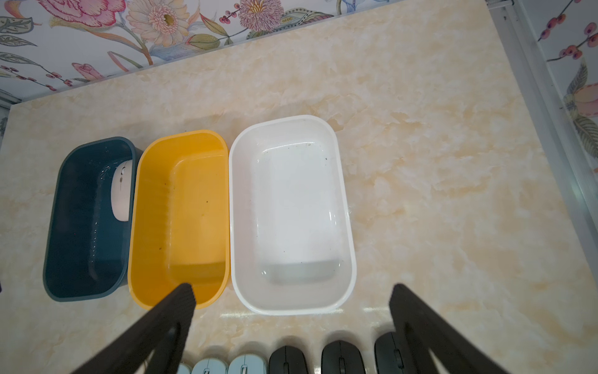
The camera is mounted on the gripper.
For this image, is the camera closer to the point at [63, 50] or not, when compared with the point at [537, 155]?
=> No.
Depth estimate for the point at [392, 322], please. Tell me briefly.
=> 29.9 cm or so.
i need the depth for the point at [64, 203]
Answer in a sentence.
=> It's about 36.2 cm away.
